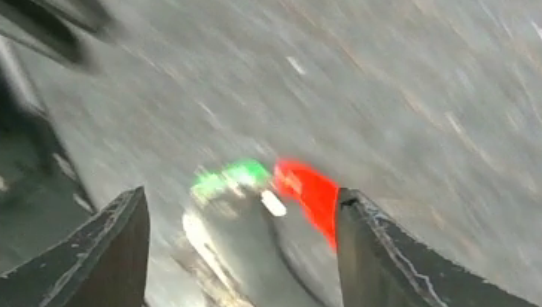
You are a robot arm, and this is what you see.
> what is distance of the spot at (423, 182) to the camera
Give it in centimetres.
37.5cm
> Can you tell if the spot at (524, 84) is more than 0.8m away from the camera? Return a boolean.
false
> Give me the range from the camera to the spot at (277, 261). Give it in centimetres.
37.9cm
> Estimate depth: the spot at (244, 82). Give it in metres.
0.423m
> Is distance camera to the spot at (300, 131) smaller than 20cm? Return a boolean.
false
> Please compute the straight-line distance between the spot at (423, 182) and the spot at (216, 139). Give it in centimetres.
13.2cm
